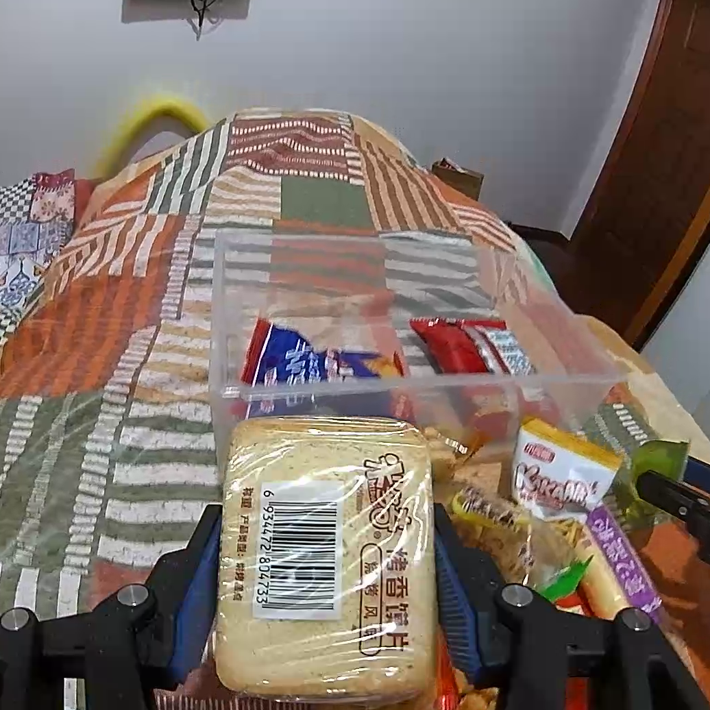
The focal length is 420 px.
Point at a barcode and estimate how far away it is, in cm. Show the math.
Pixel: (301, 532)
Edge pixels: (258, 550), (340, 552)
Apparent size = √((340 - 258)² + (552 - 550)²) = 82 px
Real size ≈ 1.9 cm
Distance from the camera = focal length × real size / apparent size = 420 × 1.9 / 82 = 9.7 cm
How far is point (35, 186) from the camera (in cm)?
65.9
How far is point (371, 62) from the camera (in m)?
1.15
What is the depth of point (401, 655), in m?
0.08
